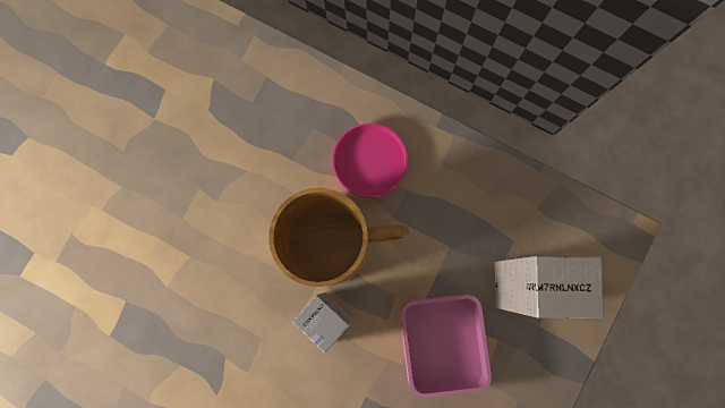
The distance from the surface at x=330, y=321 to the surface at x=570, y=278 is 192 mm.
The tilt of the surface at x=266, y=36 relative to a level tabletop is 0°.
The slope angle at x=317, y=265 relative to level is 0°.
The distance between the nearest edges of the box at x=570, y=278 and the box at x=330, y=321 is 137 mm.
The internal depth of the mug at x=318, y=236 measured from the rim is 93 mm.
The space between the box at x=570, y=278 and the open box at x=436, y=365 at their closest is 18 mm.
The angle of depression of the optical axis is 83°.
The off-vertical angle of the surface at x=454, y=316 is 90°.
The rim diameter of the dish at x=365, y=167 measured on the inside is 70 mm.
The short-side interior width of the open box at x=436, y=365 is 67 mm.
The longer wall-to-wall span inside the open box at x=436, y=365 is 80 mm.
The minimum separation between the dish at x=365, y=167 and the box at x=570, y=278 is 119 mm.
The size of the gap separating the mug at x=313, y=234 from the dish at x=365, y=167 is 13 mm.
